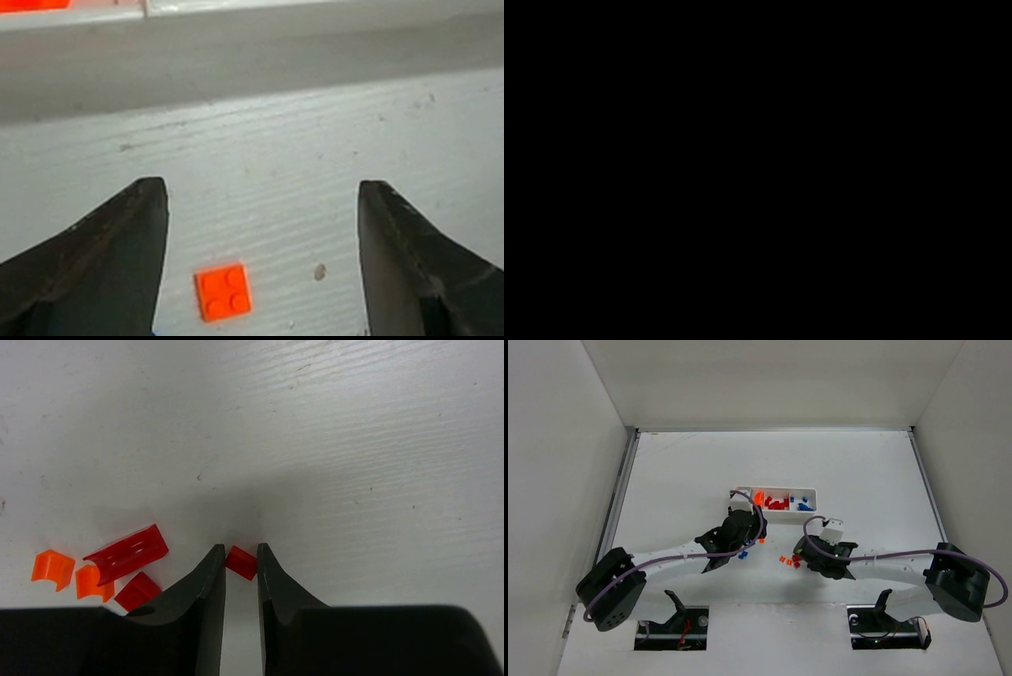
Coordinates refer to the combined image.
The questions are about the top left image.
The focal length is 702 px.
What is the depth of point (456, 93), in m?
0.272
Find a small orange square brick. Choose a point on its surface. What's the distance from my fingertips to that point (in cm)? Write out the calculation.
Where the fingertips would meet: pixel (271, 195), depth ~ 14.9 cm
Small orange square brick: pixel (224, 292), depth ~ 22.9 cm
Forward = object depth - fingertip depth = 22.9 - 14.9 = 8.0 cm
Right of the fingertips ~ -1.9 cm
Down from the fingertips ~ 4.0 cm
Distance = sqrt(forward**2 + right**2 + down**2) = sqrt(8.0**2 + (-1.9)**2 + 4.0**2) = 9.1 cm
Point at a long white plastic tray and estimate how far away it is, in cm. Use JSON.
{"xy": [258, 2], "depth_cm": 18.4}
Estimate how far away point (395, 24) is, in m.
0.257
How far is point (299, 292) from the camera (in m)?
0.238
